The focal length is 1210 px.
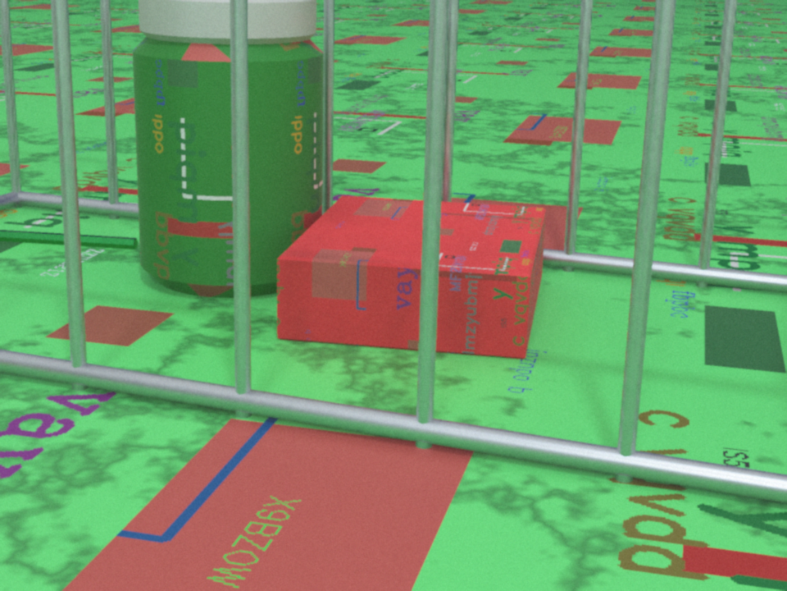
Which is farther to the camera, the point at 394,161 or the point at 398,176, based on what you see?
the point at 394,161

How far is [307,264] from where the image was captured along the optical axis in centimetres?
35.9

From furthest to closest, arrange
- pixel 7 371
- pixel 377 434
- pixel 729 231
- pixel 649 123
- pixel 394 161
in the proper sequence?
pixel 394 161 > pixel 729 231 > pixel 7 371 > pixel 377 434 > pixel 649 123

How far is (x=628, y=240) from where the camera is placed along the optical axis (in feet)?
1.64

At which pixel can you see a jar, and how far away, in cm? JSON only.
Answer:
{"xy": [202, 139], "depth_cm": 38.7}

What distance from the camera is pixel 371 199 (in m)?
0.44

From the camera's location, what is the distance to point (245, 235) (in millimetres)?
296

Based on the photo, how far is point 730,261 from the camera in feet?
1.54

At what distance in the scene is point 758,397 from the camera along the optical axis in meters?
0.33

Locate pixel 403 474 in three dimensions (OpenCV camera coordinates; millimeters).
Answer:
(2, 41, 279)

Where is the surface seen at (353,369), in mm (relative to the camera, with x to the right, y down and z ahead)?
(-11, 21, 345)

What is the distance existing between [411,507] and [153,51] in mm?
195

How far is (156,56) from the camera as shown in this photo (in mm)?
387

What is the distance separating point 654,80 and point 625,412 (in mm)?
75

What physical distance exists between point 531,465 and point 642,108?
637 millimetres

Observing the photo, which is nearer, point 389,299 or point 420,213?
point 389,299

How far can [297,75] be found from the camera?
392mm

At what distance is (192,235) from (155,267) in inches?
0.85
